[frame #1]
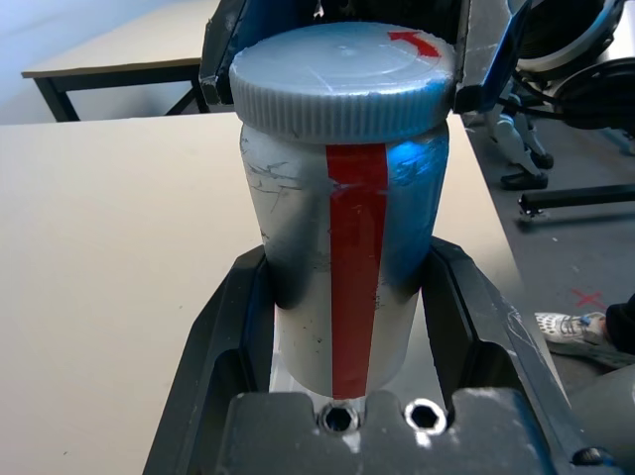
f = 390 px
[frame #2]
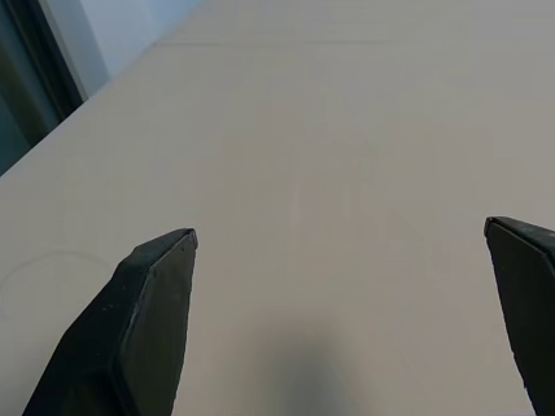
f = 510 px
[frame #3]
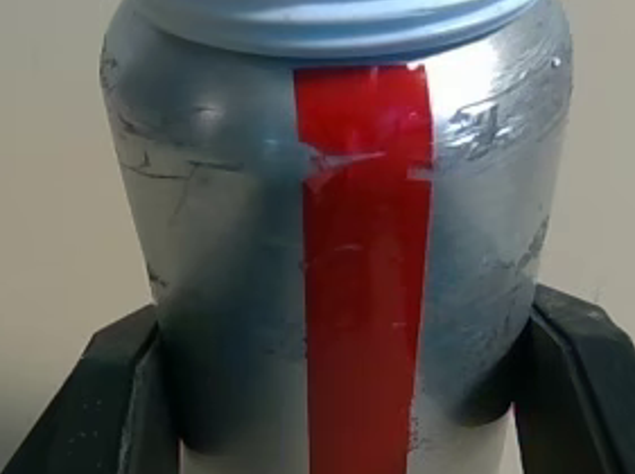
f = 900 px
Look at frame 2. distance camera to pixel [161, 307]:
99 millimetres.
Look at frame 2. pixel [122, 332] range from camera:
84 millimetres.
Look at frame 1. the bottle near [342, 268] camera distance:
101 millimetres.
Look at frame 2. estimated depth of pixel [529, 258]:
98 millimetres.
